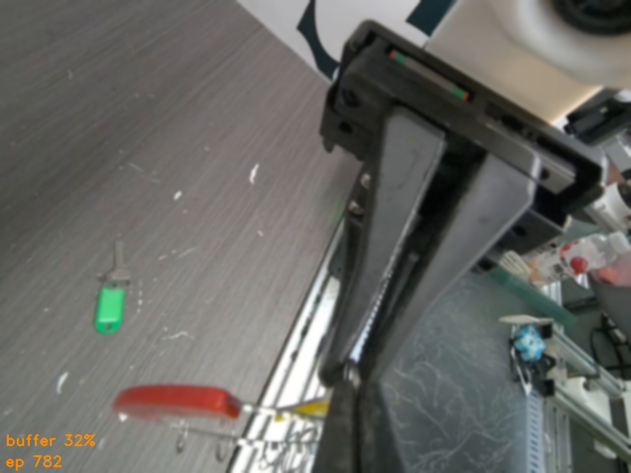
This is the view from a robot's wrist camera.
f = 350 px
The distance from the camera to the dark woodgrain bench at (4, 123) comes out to 41.0 cm.
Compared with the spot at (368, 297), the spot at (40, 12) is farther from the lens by 37.0 cm.
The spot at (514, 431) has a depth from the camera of 58.3 cm.
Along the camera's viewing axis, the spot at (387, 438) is 7.3 cm out.
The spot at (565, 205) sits 12.5 cm from the camera.
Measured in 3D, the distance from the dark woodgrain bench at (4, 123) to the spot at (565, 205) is 52.8 cm.
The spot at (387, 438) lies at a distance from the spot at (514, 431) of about 66.2 cm.
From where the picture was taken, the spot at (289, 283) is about 49.7 cm away.
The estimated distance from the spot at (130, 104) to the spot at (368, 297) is 49.8 cm.
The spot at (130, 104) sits 48.2 cm from the camera.
